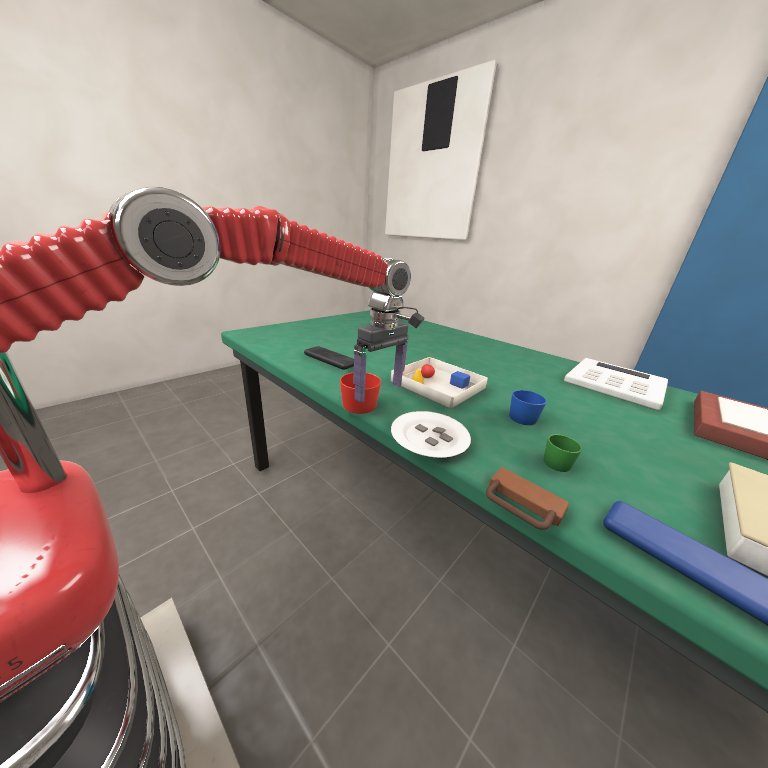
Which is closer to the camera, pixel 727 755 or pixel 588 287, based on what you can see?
pixel 727 755

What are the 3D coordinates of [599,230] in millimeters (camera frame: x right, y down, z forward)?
(1506, -1072, 2129)

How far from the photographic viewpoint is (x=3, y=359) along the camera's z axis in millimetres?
389

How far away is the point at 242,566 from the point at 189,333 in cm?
210.8

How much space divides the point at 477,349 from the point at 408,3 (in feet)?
8.560

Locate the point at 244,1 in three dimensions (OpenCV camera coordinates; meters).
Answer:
(-0.977, -2.678, 2.134)

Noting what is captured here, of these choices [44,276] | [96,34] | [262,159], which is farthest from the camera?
[262,159]

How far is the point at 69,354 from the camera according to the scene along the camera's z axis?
2.101m

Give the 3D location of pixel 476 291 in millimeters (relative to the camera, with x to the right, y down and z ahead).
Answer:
(868, -868, 2858)

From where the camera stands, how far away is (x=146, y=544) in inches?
49.67

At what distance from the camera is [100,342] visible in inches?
86.48

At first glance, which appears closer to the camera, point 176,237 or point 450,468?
point 176,237

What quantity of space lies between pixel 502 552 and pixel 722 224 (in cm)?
217.1

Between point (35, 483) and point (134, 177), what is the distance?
2.491 m

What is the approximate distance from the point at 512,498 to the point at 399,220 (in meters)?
3.202

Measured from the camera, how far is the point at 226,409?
2.239 metres

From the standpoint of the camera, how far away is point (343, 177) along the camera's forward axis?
3.128 metres

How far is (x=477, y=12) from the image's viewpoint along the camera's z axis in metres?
2.158

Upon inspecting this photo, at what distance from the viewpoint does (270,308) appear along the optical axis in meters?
3.039

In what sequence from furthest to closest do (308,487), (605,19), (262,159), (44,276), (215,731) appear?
(262,159)
(605,19)
(308,487)
(215,731)
(44,276)

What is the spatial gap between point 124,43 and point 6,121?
0.807m

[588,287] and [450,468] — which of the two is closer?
[450,468]

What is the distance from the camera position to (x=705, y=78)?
5.427ft
